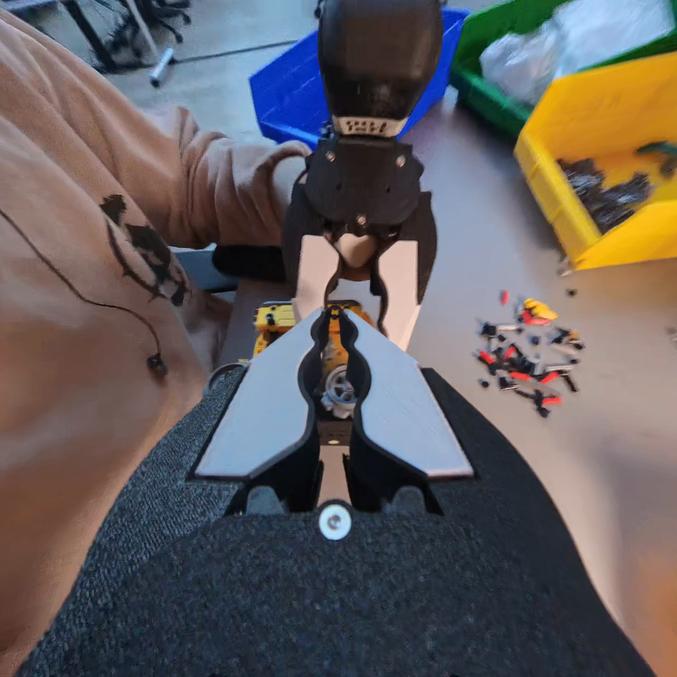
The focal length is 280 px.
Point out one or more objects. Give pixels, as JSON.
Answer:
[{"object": "small black pin", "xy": [334, 311]}]

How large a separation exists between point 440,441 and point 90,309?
286 millimetres

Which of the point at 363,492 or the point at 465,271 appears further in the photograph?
the point at 465,271

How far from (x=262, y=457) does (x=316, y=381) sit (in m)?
0.056

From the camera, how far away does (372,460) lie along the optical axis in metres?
0.071

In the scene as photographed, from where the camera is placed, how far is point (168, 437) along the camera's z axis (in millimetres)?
71

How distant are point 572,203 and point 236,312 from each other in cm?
41.4

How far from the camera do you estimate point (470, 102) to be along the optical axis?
1.525 feet

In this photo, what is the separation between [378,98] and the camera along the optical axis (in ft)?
0.384

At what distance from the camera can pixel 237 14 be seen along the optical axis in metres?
2.693

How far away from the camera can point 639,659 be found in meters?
0.041

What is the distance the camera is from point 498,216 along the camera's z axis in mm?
386

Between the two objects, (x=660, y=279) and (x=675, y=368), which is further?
(x=660, y=279)

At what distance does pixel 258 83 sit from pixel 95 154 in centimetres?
30.1

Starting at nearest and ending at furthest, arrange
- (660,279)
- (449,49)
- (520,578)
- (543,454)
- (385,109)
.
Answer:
(520,578) → (385,109) → (543,454) → (660,279) → (449,49)

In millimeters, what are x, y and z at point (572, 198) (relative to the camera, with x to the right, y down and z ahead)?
(262, -157, 318)

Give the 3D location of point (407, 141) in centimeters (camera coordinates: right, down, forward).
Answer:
(11.6, -33.3, 47.9)

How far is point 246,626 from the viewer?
0.040 meters
